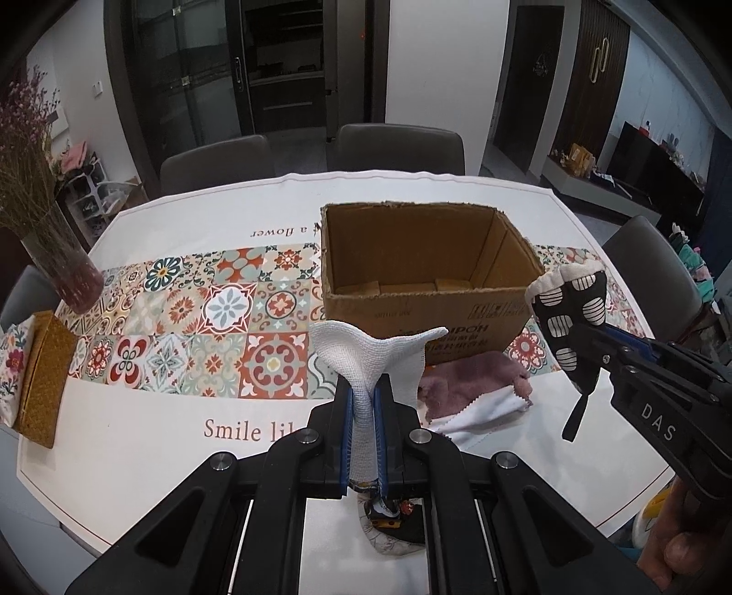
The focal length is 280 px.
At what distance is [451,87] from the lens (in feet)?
3.462

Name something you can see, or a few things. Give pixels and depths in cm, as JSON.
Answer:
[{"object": "open cardboard box", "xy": [426, 275], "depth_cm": 42.8}, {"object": "black-and-white patterned mitt", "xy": [570, 302], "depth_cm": 13.7}, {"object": "mauve fluffy cloth", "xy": [476, 378], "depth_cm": 33.0}, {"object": "white knitted cloth", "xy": [373, 362], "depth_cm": 11.1}]

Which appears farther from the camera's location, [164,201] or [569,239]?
[164,201]

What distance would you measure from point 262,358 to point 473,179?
0.704m

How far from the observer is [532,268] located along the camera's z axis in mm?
279

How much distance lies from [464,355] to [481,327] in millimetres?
68

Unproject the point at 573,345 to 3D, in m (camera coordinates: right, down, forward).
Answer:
(0.133, 0.021, 0.140)

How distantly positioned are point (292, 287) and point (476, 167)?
60.85 inches

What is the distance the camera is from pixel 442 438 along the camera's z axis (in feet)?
0.253

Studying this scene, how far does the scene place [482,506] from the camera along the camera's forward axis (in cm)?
6.2

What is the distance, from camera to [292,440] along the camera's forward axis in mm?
76

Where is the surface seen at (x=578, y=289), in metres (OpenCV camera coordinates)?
(0.127, -0.013, 0.130)

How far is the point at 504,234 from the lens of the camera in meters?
0.325

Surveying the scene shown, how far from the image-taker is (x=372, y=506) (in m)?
0.224

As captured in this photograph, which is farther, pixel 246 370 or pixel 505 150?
pixel 505 150

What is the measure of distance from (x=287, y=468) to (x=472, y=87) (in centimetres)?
166.1

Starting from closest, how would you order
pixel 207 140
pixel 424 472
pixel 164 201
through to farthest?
pixel 424 472 < pixel 164 201 < pixel 207 140

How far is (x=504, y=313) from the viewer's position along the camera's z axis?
271 mm
